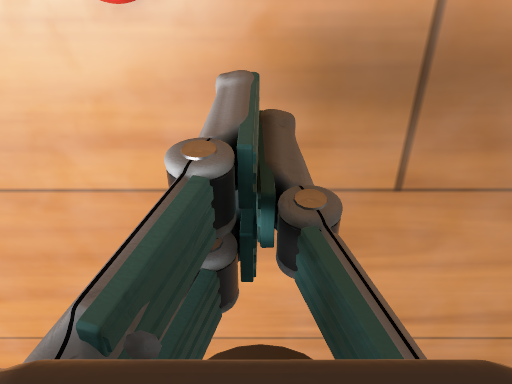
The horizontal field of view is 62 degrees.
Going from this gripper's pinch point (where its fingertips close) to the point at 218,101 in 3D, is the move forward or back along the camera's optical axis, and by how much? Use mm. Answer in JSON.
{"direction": "back", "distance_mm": 19}

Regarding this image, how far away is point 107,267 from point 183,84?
0.535 feet

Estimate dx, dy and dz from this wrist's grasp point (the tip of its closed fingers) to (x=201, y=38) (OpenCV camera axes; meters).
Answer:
(-0.026, -0.061, 0.067)

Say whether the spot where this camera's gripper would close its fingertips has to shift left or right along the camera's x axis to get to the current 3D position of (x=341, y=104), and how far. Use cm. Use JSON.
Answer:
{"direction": "right", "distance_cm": 4.4}

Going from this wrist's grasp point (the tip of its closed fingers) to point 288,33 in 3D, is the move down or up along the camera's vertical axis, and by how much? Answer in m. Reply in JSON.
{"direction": "up", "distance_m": 0.063}

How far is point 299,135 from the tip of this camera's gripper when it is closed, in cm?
10.1

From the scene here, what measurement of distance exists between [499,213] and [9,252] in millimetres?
313

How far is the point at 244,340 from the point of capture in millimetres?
331

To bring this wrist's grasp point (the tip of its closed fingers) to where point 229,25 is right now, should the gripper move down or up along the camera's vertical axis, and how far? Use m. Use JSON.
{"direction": "up", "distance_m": 0.066}

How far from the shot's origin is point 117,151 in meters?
0.234

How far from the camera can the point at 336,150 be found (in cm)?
23.3

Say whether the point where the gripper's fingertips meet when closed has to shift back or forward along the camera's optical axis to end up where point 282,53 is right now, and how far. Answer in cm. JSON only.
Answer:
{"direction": "forward", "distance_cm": 7.1}

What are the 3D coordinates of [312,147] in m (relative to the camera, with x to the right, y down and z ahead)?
(0.031, -0.024, 0.232)

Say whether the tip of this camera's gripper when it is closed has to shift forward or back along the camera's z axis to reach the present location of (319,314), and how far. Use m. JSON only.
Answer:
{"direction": "back", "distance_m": 0.045}

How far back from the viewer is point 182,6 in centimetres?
19.1

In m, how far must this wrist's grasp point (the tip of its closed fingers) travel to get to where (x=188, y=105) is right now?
0.099

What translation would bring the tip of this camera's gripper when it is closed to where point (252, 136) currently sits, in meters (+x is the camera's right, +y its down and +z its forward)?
(-0.001, -0.002, -0.035)

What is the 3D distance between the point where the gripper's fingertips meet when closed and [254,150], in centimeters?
3.7

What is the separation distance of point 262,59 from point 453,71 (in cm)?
9.4

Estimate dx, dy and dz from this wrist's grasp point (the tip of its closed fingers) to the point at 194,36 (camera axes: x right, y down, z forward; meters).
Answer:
(-0.029, -0.062, 0.066)
